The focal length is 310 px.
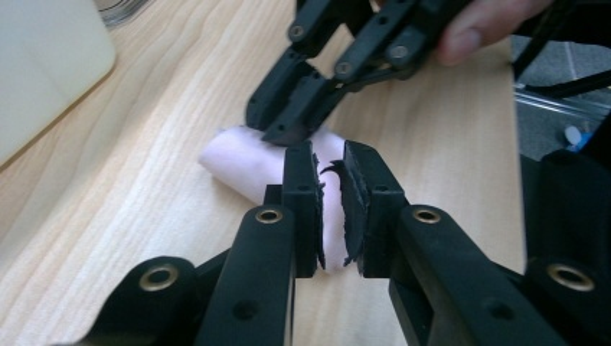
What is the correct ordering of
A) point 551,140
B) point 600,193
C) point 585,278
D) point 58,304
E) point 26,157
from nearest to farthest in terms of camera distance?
point 585,278 → point 58,304 → point 26,157 → point 600,193 → point 551,140

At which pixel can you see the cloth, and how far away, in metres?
(332, 216), 0.119 metres

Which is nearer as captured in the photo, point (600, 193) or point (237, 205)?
point (237, 205)

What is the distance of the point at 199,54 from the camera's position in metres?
0.22

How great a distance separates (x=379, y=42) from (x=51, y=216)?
0.17 metres

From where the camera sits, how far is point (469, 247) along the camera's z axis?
61mm

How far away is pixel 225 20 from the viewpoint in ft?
0.79

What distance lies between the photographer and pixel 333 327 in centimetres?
13.4

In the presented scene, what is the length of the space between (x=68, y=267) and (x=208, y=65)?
14.4cm

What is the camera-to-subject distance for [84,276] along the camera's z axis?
13.9cm

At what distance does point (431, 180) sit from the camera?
0.573ft

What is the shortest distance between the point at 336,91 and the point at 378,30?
0.095ft

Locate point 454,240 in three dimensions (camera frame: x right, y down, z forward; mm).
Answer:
(30, 13, 63)

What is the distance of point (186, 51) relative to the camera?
221mm

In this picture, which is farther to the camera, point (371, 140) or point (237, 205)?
point (371, 140)

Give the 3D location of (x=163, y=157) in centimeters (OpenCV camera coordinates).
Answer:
(-7.9, -0.9, 17.4)

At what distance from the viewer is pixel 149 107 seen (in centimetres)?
19.3

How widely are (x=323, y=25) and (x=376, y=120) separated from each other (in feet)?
0.23
